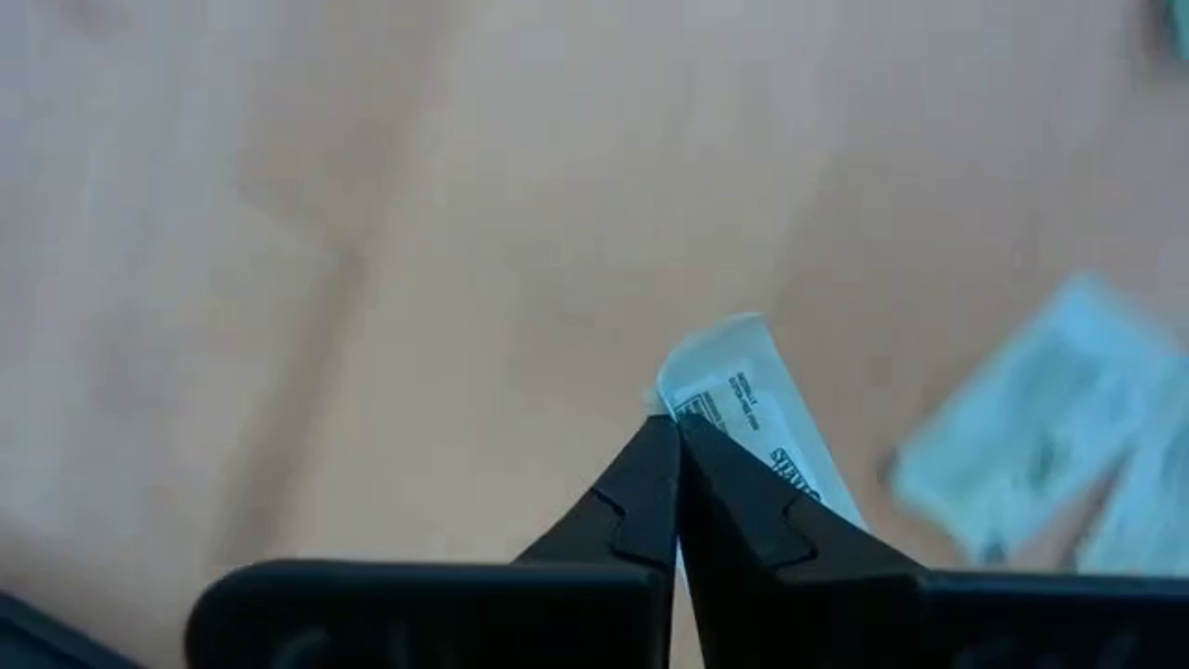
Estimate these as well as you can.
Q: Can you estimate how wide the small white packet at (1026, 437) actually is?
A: 0.036m
